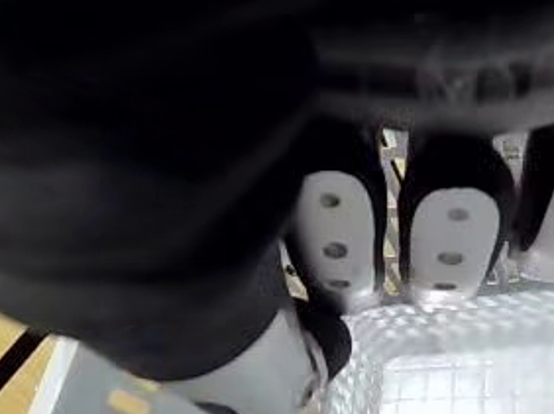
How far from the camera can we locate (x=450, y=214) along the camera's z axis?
3.26 inches

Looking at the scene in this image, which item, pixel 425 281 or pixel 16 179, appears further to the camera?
pixel 425 281

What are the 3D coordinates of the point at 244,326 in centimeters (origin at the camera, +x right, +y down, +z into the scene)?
(-0.4, 1.6, 7.7)

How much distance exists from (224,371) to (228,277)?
22mm

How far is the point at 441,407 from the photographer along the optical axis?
35.4 centimetres

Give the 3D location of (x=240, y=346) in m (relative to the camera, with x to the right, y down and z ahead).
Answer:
(-0.005, 0.019, 0.080)

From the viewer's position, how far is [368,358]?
1.307ft

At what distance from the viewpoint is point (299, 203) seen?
0.08 m

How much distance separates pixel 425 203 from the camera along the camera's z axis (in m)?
0.08

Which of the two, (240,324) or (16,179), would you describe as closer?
(16,179)

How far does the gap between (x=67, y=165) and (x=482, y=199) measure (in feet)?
0.17

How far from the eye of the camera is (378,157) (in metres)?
0.08

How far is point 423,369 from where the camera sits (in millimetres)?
376

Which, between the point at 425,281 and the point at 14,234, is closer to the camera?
the point at 14,234

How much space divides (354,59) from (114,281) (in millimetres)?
34

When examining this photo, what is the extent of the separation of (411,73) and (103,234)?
0.04 m

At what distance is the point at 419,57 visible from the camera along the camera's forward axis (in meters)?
0.06

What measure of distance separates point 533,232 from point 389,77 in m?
0.04

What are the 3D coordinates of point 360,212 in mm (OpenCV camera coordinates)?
(12, 1, 85)

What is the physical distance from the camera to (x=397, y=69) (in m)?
0.06
